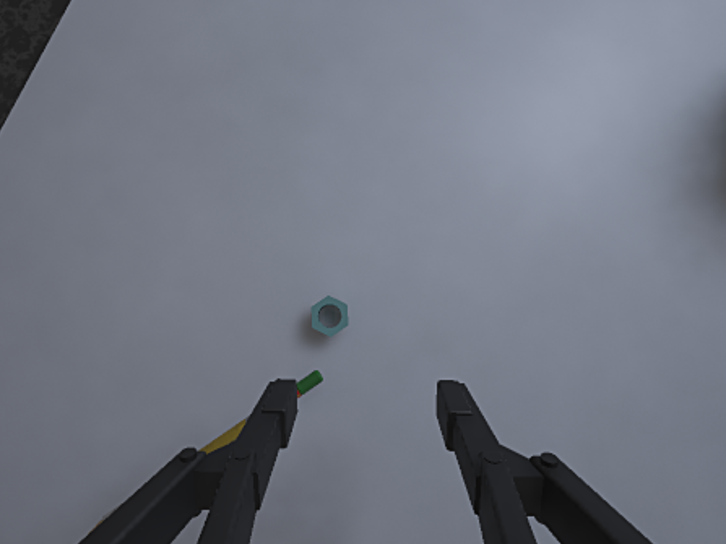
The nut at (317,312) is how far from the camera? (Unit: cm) About 22.2 centimeters.
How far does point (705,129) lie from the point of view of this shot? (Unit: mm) About 257 millimeters from the camera.
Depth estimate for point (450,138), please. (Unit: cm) Roughly 24.9 centimeters.
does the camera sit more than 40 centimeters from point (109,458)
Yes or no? No
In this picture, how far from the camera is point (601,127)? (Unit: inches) It's about 10.0 inches away.
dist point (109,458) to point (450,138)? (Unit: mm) Around 258 millimeters.
